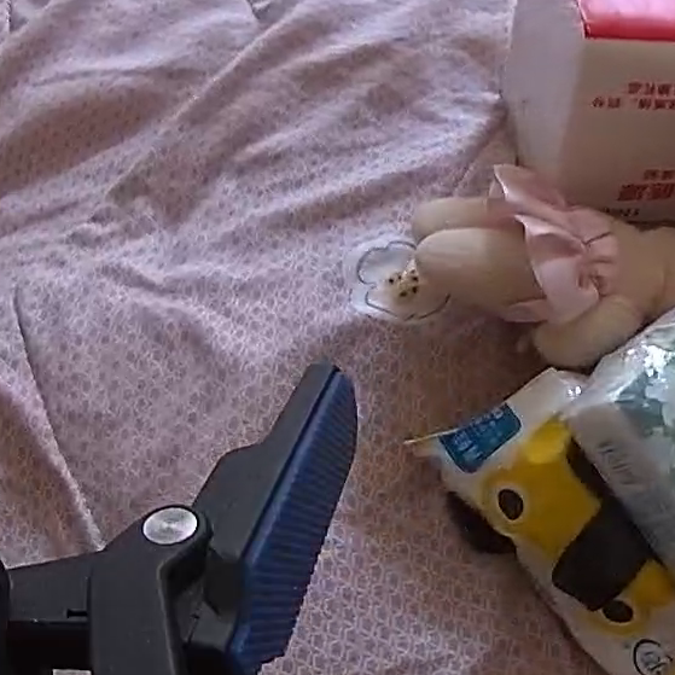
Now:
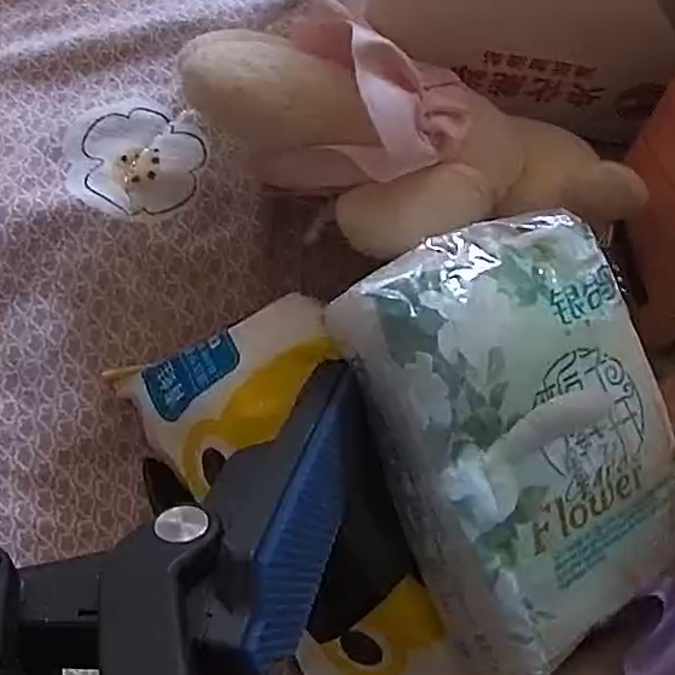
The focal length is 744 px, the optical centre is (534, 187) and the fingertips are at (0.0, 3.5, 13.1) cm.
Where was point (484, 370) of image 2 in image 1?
out of view
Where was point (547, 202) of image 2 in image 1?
out of view
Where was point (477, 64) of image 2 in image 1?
[640, 180]
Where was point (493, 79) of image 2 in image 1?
[652, 189]
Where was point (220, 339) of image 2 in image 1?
[502, 410]
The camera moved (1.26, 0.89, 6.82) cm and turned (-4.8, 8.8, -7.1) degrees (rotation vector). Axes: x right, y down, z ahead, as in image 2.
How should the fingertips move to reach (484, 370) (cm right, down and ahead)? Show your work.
In image 1: out of view, so can't triangulate
Depth by eye ≈ 11.0 cm
Right of the camera = (x − centre x) × depth / focal length = (484 − 534) × 11.0 / 744 = -0.7 cm
Down from the camera = (y − centre y) × depth / focal length = (370 − 187) × 11.0 / 744 = 2.7 cm
Offset = (right, down, depth) − fingertips = (-0.7, 2.7, 11.0) − (0.0, 3.5, 13.1) = (-0.7, -0.8, -2.1) cm
If I closed now, would that point be between the fingertips? maybe
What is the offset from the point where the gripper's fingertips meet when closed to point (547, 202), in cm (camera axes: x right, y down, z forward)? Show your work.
In image 1: out of view, so can't triangulate
Depth by eye ≈ 15.3 cm
Right of the camera = (x − centre x) × depth / focal length = (547 − 534) × 15.3 / 744 = 0.3 cm
Down from the camera = (y − centre y) × depth / focal length = (202 − 187) × 15.3 / 744 = 0.3 cm
Offset = (right, down, depth) − fingertips = (0.3, 0.3, 15.3) − (0.0, 3.5, 13.1) = (0.3, -3.2, 2.2) cm
If I closed now, would that point be between the fingertips? no
